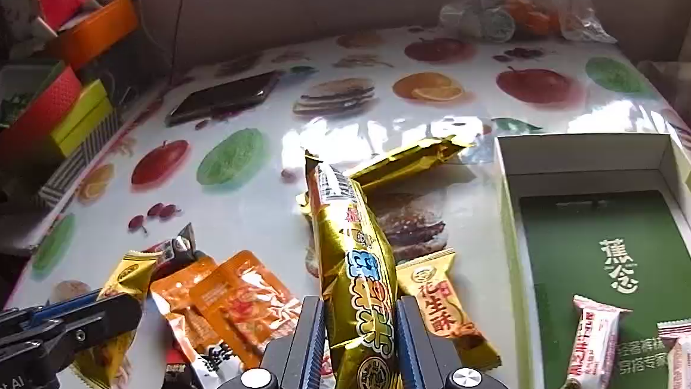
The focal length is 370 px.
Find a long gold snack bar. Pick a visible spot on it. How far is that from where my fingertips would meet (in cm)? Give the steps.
Where the fingertips would meet: at (358, 313), depth ≈ 12.9 cm
Long gold snack bar: at (358, 282), depth ≈ 11.9 cm
Ahead = object depth - fingertip depth = 11.9 - 12.9 = -1.0 cm
Right of the fingertips ≈ 0.0 cm
Down from the fingertips ≈ -1.4 cm
Straight-line distance = √(ahead² + right² + down²) = √((-1.0)² + 0.0² + (-1.4)²) = 1.7 cm
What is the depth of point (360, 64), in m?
0.455
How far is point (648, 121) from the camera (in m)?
0.261
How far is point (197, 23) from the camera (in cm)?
59.5
